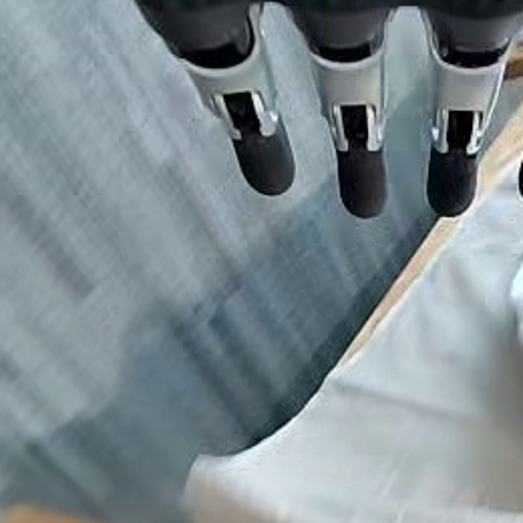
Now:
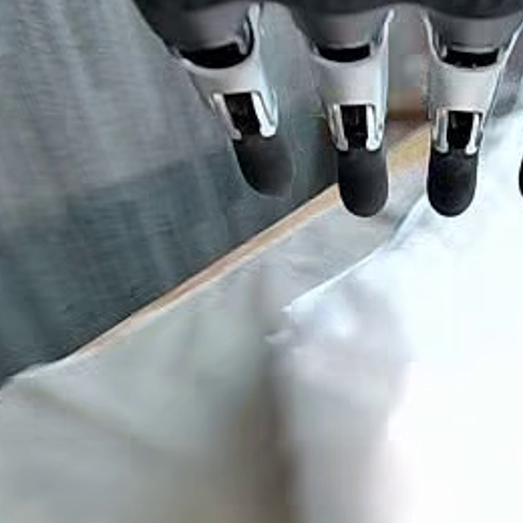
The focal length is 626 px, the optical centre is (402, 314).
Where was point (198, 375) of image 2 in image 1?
[447, 353]
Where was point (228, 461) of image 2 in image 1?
[500, 411]
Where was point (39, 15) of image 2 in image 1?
hidden
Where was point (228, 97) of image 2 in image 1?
on the gripper
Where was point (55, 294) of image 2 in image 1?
[278, 307]
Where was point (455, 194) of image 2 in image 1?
on the gripper
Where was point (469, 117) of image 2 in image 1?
on the gripper
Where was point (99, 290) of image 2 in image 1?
[304, 296]
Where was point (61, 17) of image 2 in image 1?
hidden
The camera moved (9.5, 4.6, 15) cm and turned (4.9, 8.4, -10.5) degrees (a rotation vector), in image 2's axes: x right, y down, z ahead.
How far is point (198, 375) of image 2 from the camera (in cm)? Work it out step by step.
In image 1: (447, 353)
Lens distortion: small
Without the rotation = (447, 353) rotated by (-4.9, -8.4, 10.5) degrees = (343, 406)
Parallax in x = 343 - 198 = 145 px
Pixels from centre = 343 - 402 = -59 px
Depth = (focal length * move right - pixels from centre * move ahead) / parallax = (626 * 9.5 - (-59) * 15) / 145 = (5947 - (-885)) / 145 = 6832 / 145 = 47.1 cm
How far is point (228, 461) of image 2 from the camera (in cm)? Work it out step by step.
In image 1: (500, 411)
Lens distortion: small
Without the rotation = (500, 411) rotated by (-4.9, -8.4, 10.5) degrees = (384, 473)
Parallax in x = 384 - 228 = 156 px
Pixels from centre = 384 - 402 = -18 px
Depth = (focal length * move right - pixels from centre * move ahead) / parallax = (626 * 9.5 - (-18) * 15) / 156 = (5947 - (-270)) / 156 = 6217 / 156 = 39.9 cm
